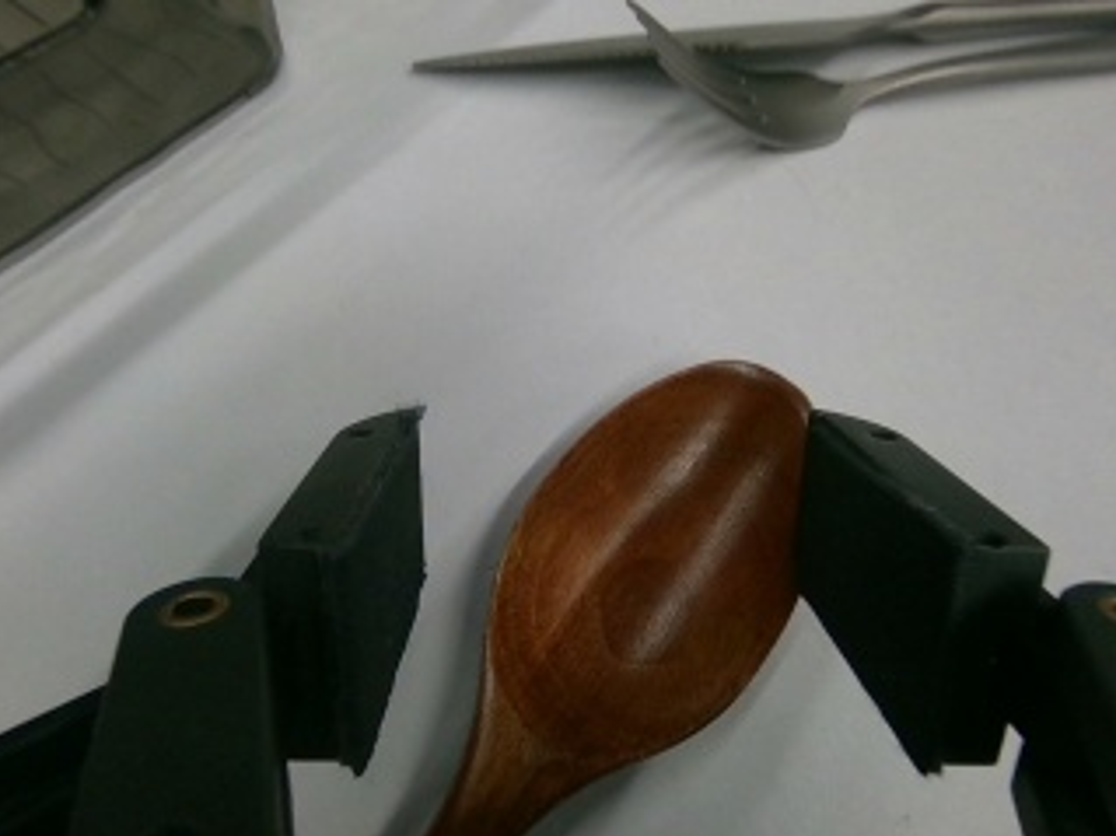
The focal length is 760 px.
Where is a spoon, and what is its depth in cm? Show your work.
Pixel: (645, 578)
Endpoints: (498, 577), (769, 648)
Apparent size = sqrt((769 - 498)^2 + (648 - 577)^2) = 280 px
Real size ≈ 3.5 cm
Distance from the camera = focal length * real size / apparent size = 760 * 3.5 / 280 = 9.5 cm
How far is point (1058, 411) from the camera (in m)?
0.145
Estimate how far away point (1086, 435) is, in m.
0.144
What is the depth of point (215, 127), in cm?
15.4
